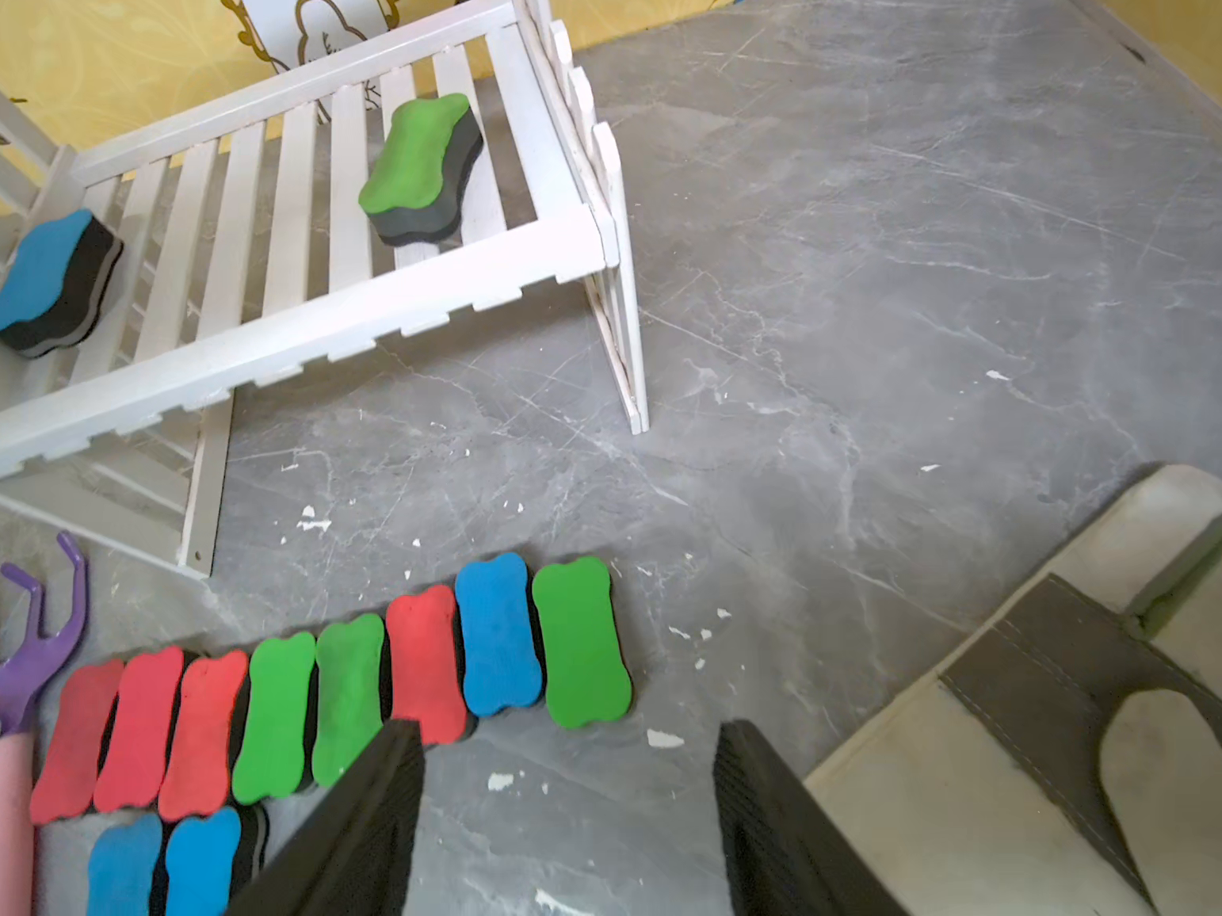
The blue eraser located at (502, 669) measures 35 millimeters across.
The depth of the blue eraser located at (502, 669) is 255 millimeters.
